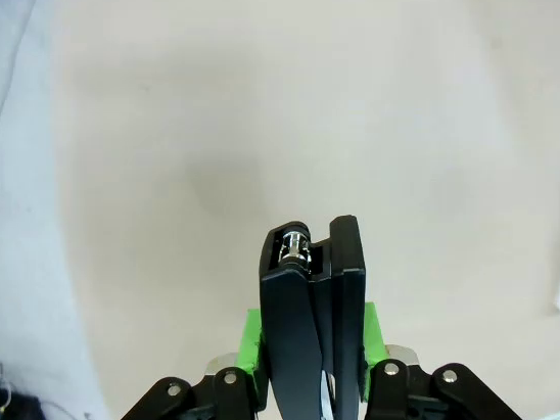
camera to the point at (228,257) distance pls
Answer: Depth: 10.3 inches.
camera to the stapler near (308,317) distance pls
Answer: Depth: 4.6 inches.
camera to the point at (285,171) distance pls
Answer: Depth: 9.7 inches.
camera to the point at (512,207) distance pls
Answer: Depth: 10.6 inches.
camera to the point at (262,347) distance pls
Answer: Depth: 5.0 inches.
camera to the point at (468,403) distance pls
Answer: Depth: 3.3 inches.
